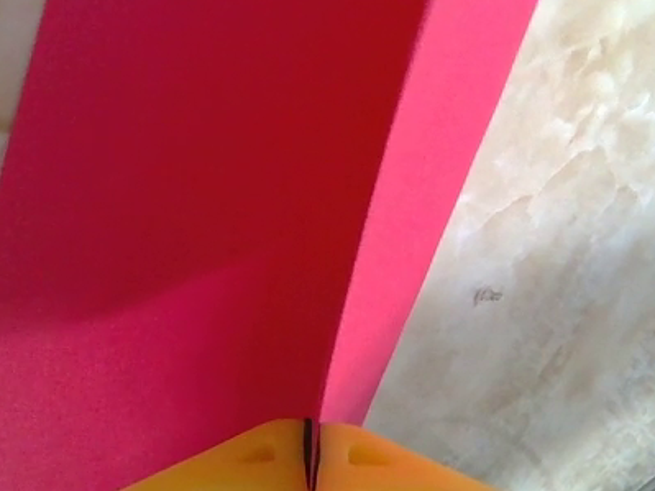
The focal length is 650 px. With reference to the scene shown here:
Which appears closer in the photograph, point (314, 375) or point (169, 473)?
point (169, 473)

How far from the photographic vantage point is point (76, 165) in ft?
0.29

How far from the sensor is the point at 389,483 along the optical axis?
74 mm

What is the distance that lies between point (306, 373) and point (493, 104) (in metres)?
0.07

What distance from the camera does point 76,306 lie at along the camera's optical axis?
0.10 metres

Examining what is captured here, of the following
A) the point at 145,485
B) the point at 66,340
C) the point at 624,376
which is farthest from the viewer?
the point at 624,376

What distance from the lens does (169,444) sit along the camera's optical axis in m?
0.13

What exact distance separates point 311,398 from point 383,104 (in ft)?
0.23

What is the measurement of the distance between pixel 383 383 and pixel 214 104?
0.332 ft

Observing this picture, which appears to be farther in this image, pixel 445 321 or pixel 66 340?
pixel 445 321

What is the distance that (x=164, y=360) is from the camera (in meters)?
0.12

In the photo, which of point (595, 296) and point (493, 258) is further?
point (595, 296)

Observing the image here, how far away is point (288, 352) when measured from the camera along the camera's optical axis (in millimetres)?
137

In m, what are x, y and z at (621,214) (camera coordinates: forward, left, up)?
(0.224, -0.101, 0.011)

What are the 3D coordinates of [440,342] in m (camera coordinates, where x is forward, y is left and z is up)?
(0.183, -0.032, -0.027)

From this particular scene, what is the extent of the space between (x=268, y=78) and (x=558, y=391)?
8.27 inches

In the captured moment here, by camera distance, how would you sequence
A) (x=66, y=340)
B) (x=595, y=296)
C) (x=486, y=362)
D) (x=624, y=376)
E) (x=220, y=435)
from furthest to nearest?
(x=624, y=376), (x=595, y=296), (x=486, y=362), (x=220, y=435), (x=66, y=340)

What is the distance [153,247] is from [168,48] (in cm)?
3.2

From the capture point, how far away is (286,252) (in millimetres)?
123

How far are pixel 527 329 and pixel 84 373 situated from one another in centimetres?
15.4

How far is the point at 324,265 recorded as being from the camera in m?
0.13

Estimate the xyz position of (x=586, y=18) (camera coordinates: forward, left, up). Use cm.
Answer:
(15.7, -6.3, 5.5)

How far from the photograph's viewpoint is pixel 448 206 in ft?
0.51
